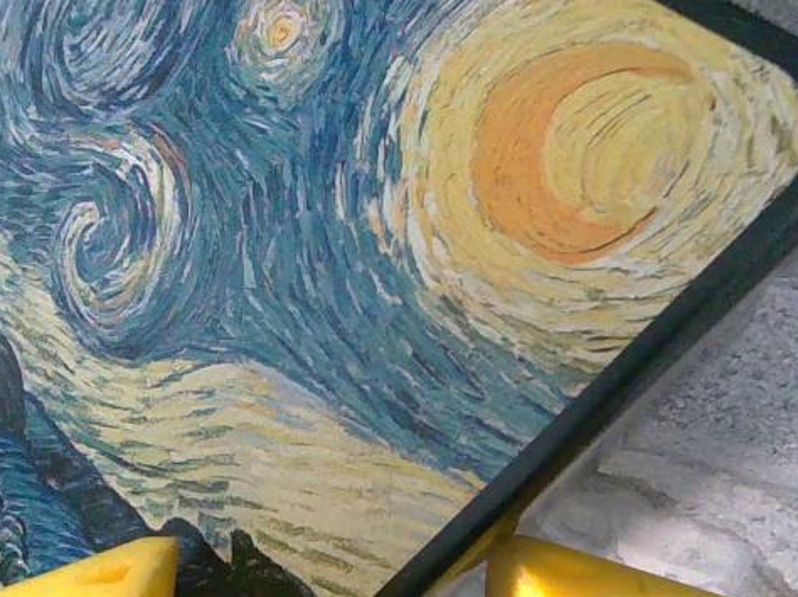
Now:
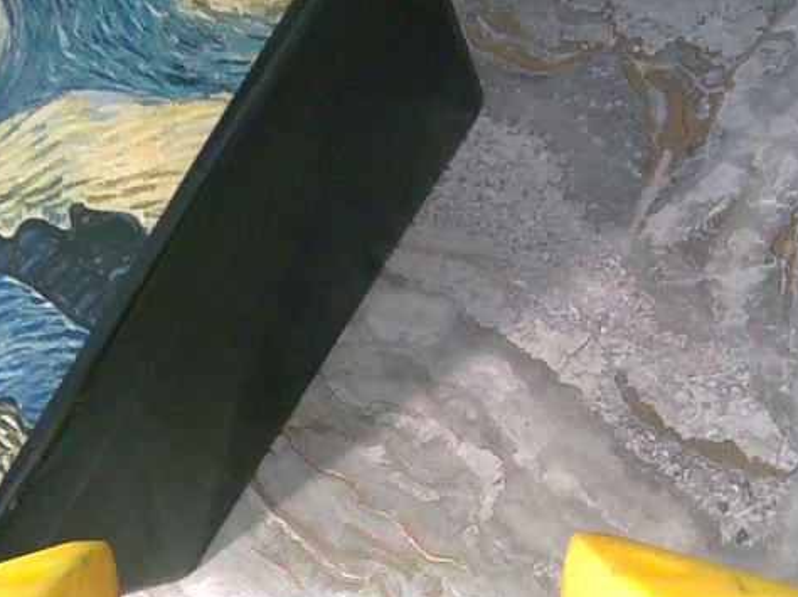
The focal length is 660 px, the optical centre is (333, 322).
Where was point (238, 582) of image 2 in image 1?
out of view
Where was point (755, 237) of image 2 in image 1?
out of view
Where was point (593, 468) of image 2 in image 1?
out of view
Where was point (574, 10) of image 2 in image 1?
out of view
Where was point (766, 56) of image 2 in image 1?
out of view
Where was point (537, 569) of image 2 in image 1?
out of view
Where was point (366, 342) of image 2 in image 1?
hidden
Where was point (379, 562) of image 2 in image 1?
out of view
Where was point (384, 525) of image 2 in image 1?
out of view
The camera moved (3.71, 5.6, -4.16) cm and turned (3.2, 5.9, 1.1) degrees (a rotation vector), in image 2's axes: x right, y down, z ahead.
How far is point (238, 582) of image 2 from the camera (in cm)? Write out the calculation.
Match in image 1: out of view, so can't triangulate
Estimated depth ≈ 18.4 cm
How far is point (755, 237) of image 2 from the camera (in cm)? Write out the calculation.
Match in image 1: out of view, so can't triangulate
Estimated depth ≈ 15.0 cm
